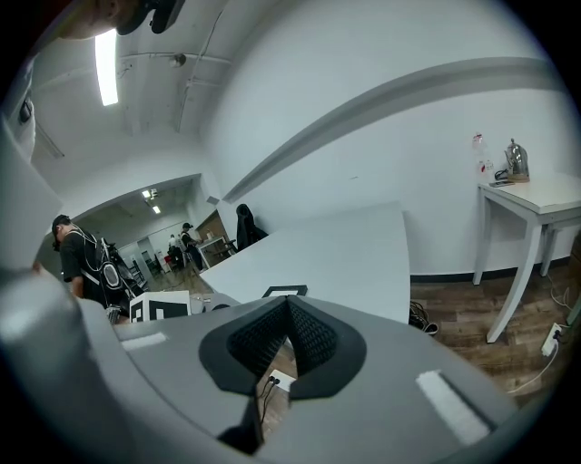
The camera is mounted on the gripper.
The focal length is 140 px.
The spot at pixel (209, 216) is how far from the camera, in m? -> about 3.710 metres
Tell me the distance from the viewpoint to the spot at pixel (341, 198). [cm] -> about 112.5 centimetres
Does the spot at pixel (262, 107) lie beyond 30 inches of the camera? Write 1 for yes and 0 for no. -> 1
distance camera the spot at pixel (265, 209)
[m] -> about 1.886 metres
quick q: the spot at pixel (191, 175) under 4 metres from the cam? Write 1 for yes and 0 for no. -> 1
